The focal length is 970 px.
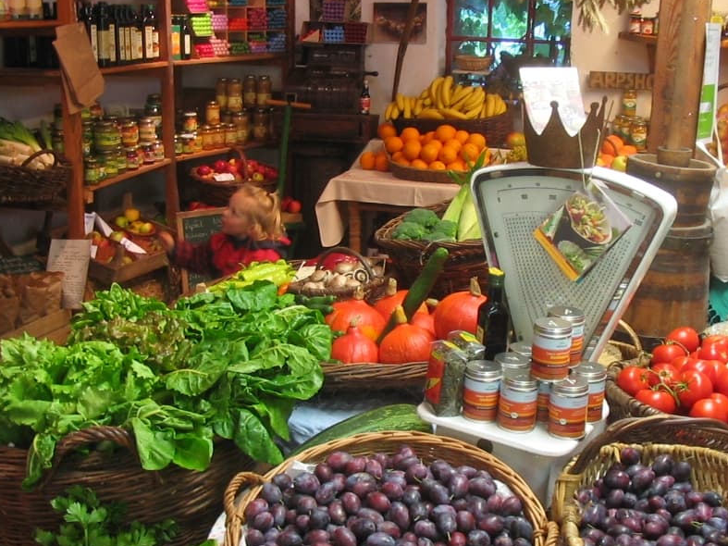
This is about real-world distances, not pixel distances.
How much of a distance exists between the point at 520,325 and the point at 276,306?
0.69 m

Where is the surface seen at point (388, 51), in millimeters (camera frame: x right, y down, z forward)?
(171, -1581, 6957)

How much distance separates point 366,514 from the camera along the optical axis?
1623 millimetres

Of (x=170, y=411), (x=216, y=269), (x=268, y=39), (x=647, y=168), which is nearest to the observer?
(x=170, y=411)

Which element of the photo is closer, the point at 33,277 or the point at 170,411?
the point at 170,411

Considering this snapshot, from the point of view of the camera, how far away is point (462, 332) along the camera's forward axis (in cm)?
212

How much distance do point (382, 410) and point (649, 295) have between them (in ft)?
2.91

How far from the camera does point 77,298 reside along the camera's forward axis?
4.53 meters

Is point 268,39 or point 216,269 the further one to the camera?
point 268,39

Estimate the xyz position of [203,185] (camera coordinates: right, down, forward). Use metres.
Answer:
(-1.06, -0.57, 6.34)

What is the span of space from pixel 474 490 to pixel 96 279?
3.66 m

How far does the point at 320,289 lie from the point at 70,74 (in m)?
2.29

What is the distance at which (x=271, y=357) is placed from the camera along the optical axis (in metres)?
1.98

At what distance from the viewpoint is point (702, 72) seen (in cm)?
269

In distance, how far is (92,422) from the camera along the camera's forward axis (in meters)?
1.81

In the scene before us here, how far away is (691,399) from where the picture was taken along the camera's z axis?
2.18m

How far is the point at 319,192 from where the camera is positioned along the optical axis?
6564 mm

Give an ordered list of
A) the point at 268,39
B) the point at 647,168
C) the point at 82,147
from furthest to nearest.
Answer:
the point at 268,39 > the point at 82,147 > the point at 647,168

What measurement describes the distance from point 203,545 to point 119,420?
1.04 feet

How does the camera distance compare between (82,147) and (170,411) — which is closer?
(170,411)

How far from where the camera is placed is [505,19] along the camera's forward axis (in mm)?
6736

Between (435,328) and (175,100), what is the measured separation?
473 centimetres

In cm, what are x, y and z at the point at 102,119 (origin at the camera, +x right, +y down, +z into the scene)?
(-138, -81, 511)
